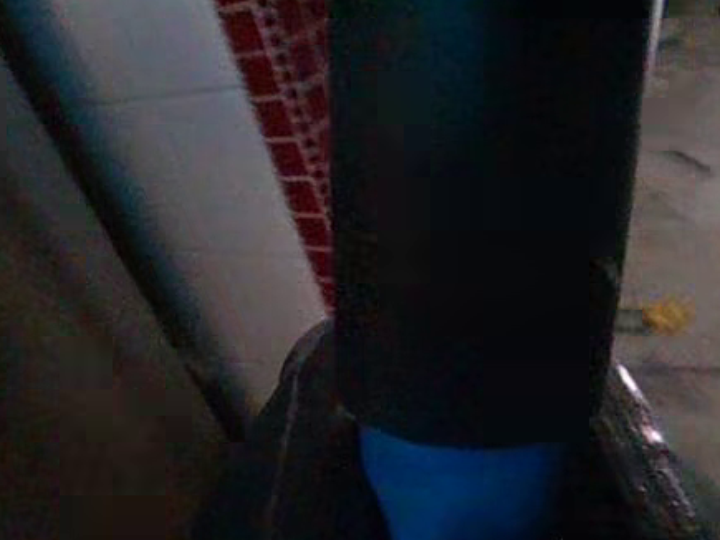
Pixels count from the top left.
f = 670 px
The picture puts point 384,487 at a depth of 6.1 cm.
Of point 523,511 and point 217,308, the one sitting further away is point 217,308.
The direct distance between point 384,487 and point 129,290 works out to 91.6 cm.
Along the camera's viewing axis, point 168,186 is 90.9 cm out.
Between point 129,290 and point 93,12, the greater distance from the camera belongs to point 129,290.
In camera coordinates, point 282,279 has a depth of 88.5 cm.
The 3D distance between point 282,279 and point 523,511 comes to 83.3 cm.
